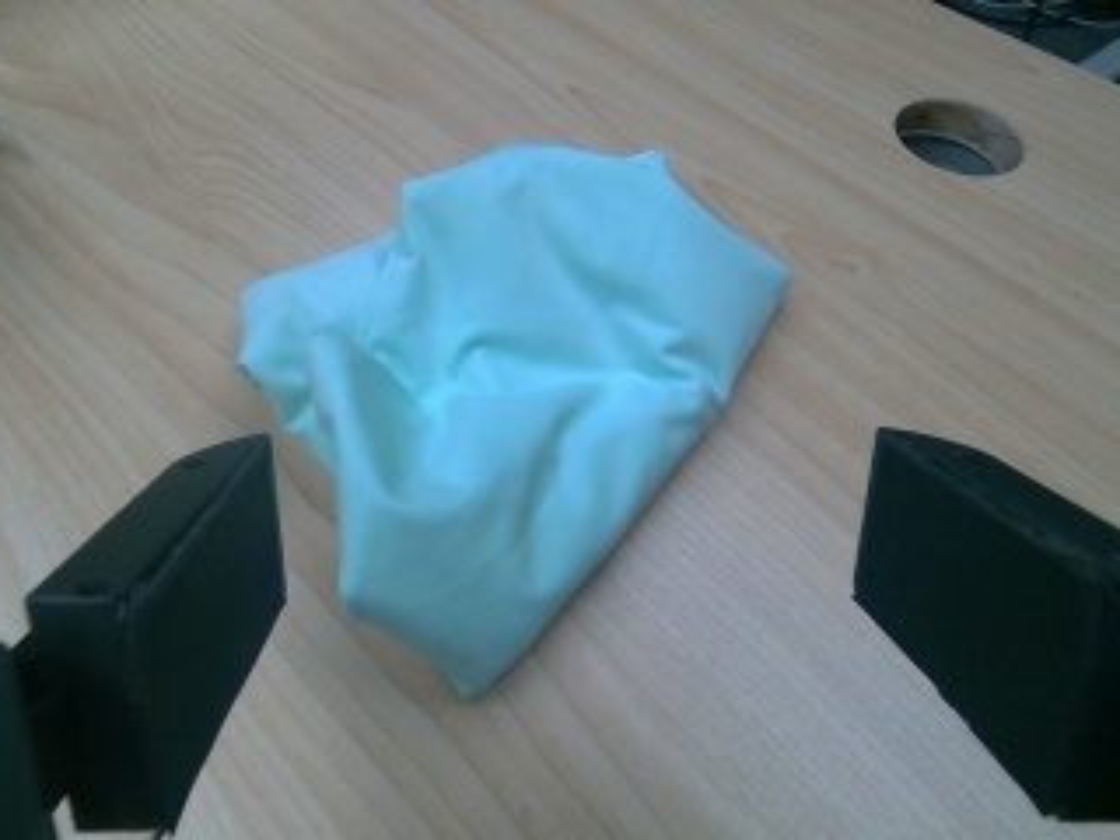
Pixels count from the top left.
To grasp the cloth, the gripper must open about 11.5cm.
